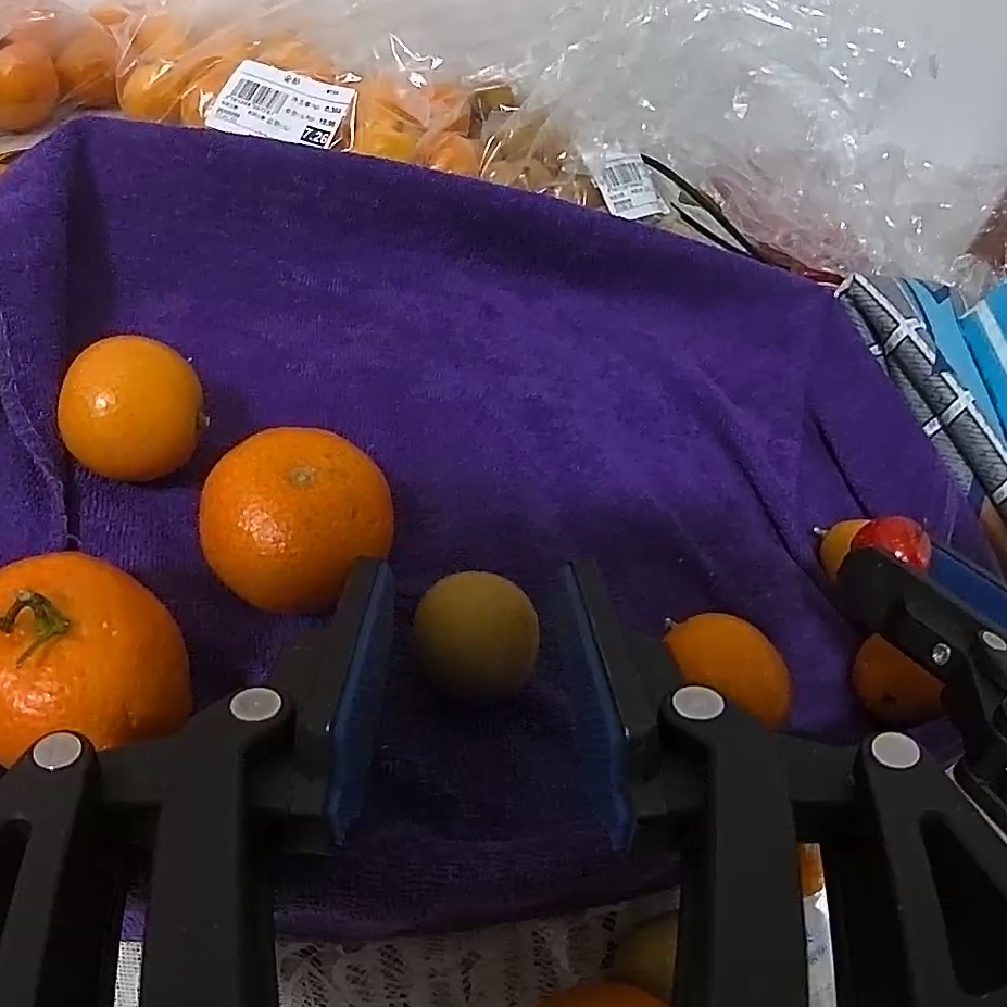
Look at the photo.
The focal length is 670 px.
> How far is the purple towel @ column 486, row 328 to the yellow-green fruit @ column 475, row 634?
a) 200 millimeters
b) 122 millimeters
b)
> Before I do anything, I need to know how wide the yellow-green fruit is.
26 millimeters.
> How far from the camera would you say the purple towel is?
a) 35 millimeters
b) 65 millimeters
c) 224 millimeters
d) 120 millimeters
c)
